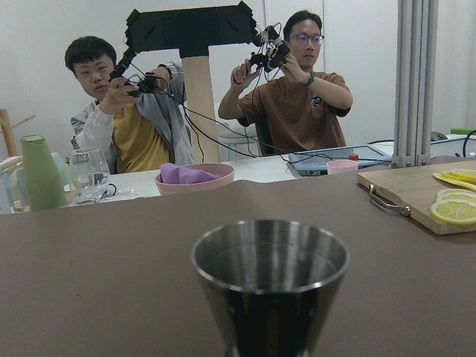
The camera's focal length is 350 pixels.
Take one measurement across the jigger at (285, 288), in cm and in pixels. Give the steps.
Real span: about 6.2 cm
Opposite edges: (203, 288), (337, 288)
Span in pixels = 337 - 203 = 134 px
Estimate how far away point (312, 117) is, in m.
1.67
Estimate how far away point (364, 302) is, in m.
0.31
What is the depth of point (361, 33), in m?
2.50
